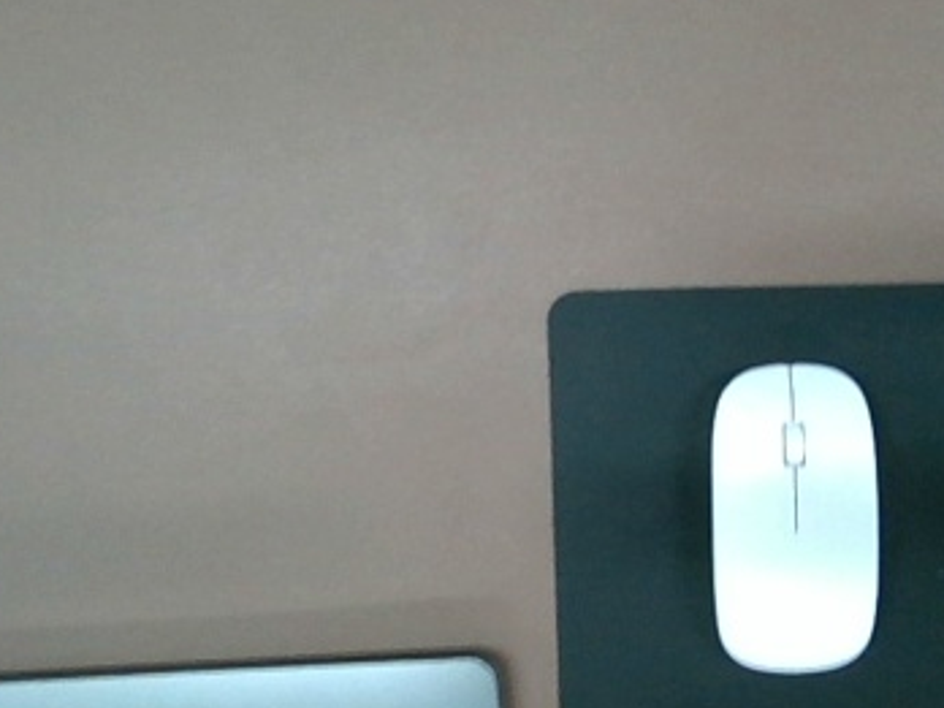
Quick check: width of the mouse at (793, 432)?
2.3 inches.
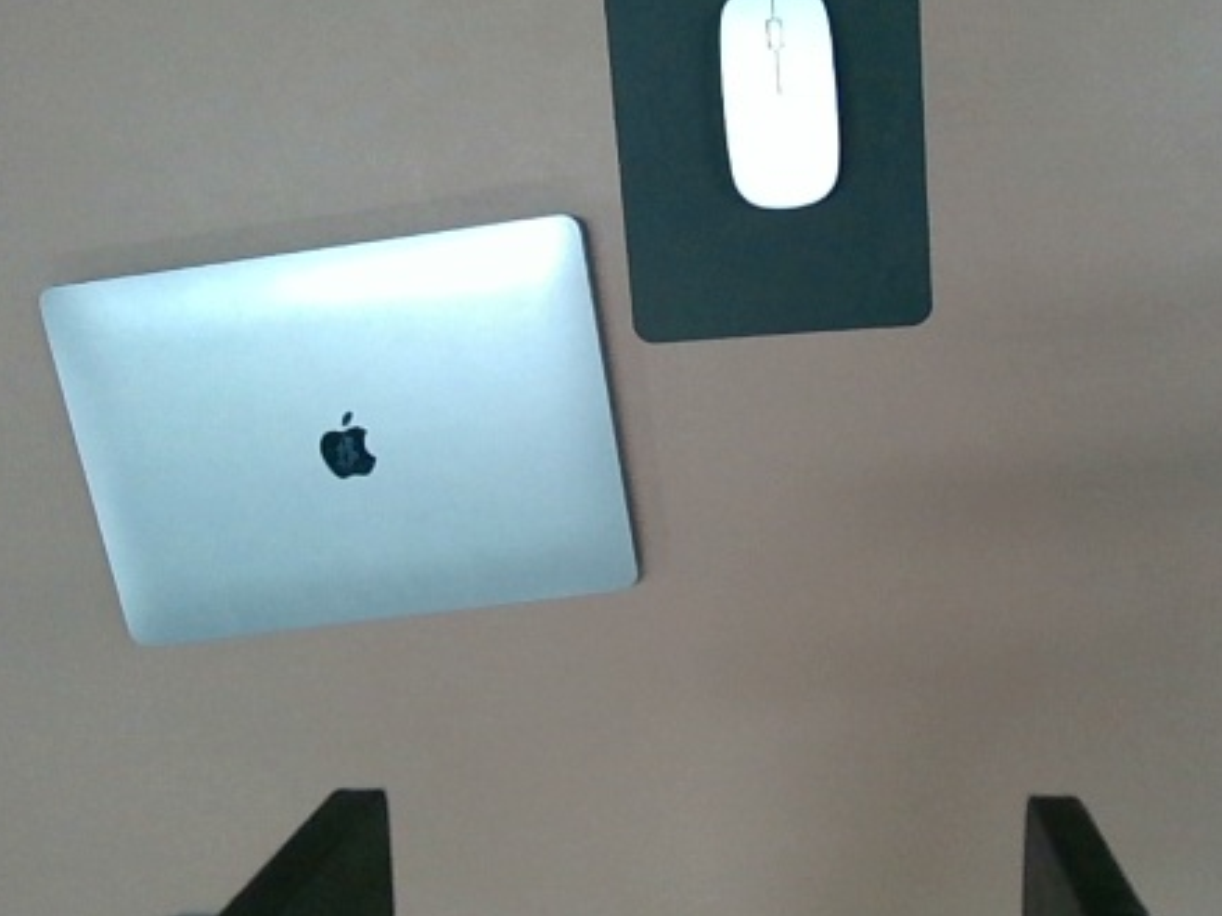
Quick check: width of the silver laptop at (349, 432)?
8.3 inches.
